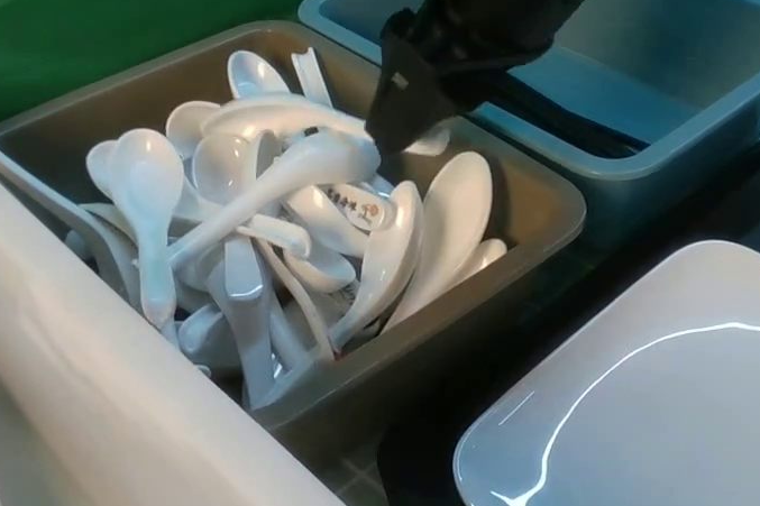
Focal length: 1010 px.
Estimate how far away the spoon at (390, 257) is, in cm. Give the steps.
Actual size: about 7.9 cm
Edges: (359, 332), (417, 193)
Apparent size = sqrt((417 - 359)^2 + (332 - 193)^2) = 151 px
Depth = focal length * actual size / apparent size = 1010 * 7.9 / 151 = 52.8 cm
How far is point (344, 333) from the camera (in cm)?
51.7
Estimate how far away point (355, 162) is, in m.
0.562
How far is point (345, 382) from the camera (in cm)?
43.6
